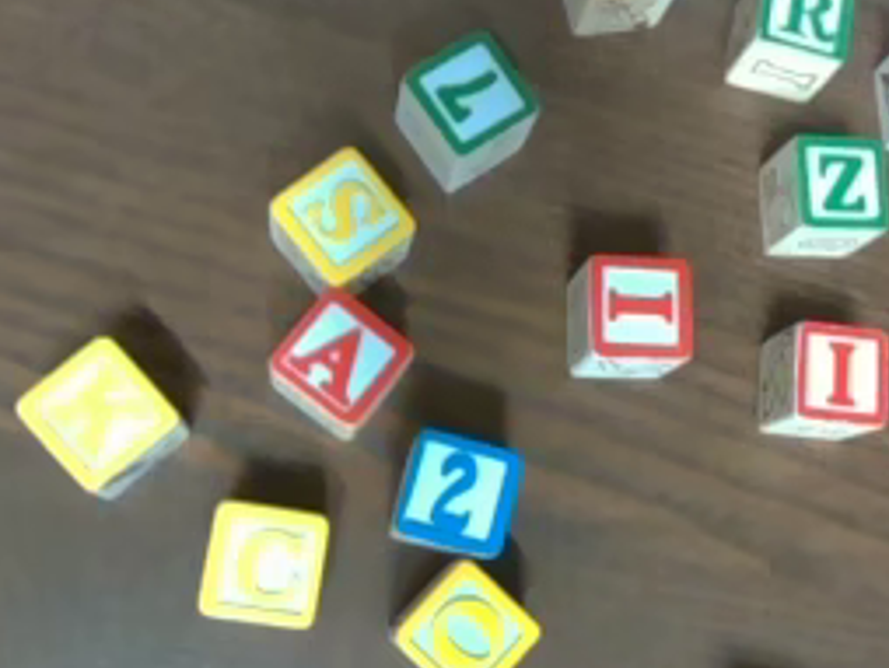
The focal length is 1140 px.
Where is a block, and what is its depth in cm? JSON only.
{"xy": [106, 421], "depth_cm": 29.3}
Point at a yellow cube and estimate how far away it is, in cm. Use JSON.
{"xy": [463, 638], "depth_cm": 30.6}
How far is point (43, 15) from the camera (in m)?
0.33
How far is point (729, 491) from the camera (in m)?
0.36
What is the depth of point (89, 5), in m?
0.34
